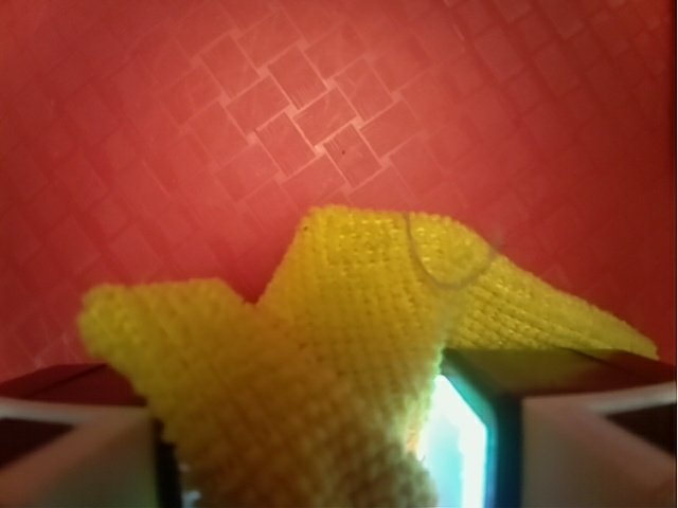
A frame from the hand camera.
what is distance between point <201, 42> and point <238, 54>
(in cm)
0.8 cm
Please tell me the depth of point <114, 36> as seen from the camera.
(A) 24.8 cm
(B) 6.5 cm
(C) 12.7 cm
(B) 6.5 cm
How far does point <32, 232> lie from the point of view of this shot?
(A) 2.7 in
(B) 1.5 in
(A) 2.7 in
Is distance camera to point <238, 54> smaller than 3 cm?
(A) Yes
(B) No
(B) No
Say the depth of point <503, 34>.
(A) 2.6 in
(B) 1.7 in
(A) 2.6 in
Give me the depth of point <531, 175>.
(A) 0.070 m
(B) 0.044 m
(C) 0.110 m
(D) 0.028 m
(A) 0.070 m
